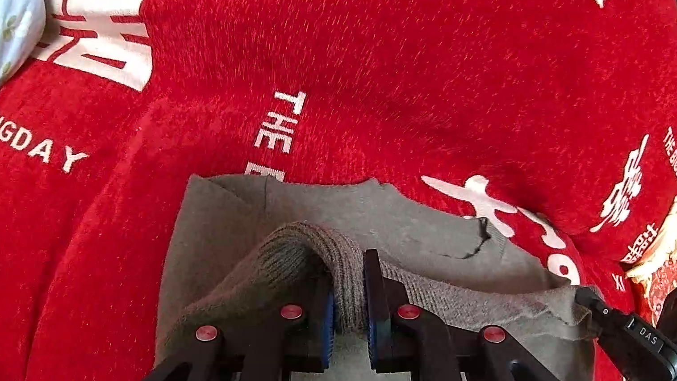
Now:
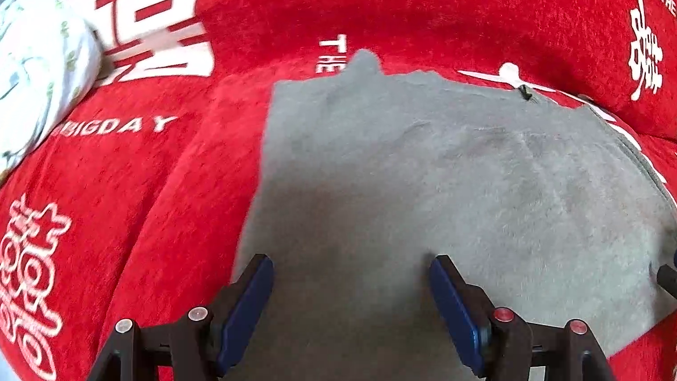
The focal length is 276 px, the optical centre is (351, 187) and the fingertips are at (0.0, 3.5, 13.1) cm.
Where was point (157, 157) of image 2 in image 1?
[61, 210]
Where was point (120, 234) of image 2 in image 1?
[26, 304]
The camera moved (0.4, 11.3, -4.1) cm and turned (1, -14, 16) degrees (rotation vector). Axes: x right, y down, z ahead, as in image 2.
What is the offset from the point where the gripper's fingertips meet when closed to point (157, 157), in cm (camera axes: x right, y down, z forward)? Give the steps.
Match in image 1: (61, 210)
Lens distortion: too large to triangulate
Depth by eye ≈ 22.2 cm
Right of the camera ≈ -19.1 cm
Down from the camera ≈ -2.9 cm
Offset = (right, down, depth) - fingertips = (-19.1, -2.9, 22.2) - (0.0, 3.5, 13.1) = (-19.1, -6.4, 9.1) cm
Between the fingers? no
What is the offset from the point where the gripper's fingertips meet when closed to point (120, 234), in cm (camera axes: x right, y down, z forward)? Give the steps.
Match in image 1: (26, 304)
Lens distortion: too large to triangulate
Depth by eye ≈ 16.5 cm
Right of the camera ≈ -18.9 cm
Down from the camera ≈ 3.9 cm
Offset = (right, down, depth) - fingertips = (-18.9, 3.9, 16.5) - (0.0, 3.5, 13.1) = (-18.9, 0.4, 3.4) cm
Between the fingers? no
